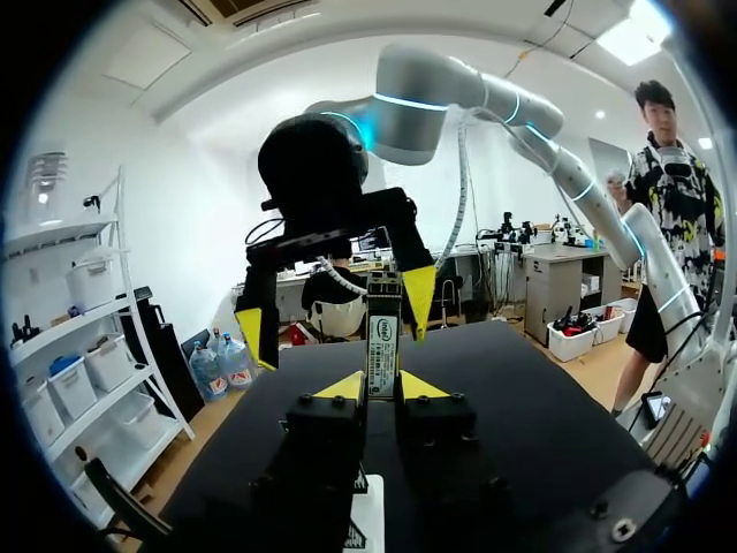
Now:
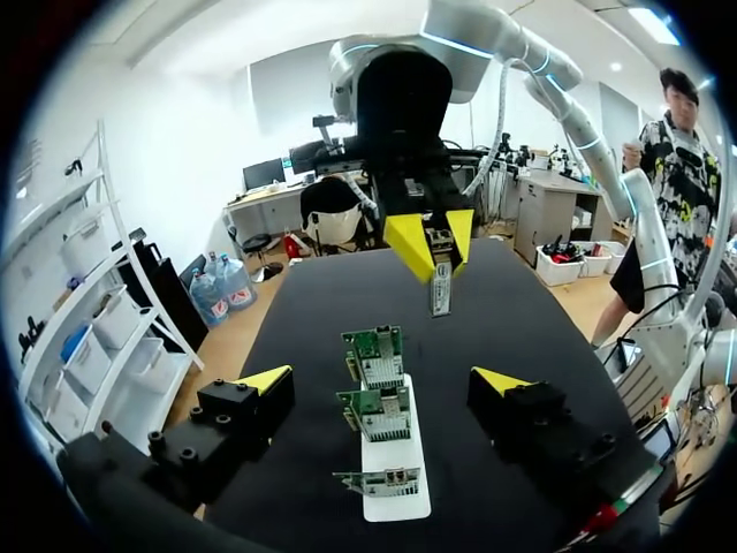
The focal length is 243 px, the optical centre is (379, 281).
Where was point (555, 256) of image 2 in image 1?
[567, 329]
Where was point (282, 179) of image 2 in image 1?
[292, 267]
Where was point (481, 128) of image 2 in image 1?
[484, 211]
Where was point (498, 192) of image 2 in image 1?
[504, 276]
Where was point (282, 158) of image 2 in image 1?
hidden
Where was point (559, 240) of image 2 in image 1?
[569, 312]
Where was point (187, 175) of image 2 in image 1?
[199, 248]
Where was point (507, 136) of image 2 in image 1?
[508, 215]
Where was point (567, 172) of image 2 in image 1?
[570, 240]
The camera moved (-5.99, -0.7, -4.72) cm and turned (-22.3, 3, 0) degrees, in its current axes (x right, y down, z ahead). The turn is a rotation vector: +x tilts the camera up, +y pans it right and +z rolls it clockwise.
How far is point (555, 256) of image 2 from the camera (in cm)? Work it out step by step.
Match in image 1: (567, 329)
Lens distortion: too large to triangulate
Estimated depth ≈ 155.1 cm
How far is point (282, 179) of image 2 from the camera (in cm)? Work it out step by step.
Match in image 1: (292, 267)
Lens distortion: too large to triangulate
Estimated depth ≈ 268.8 cm
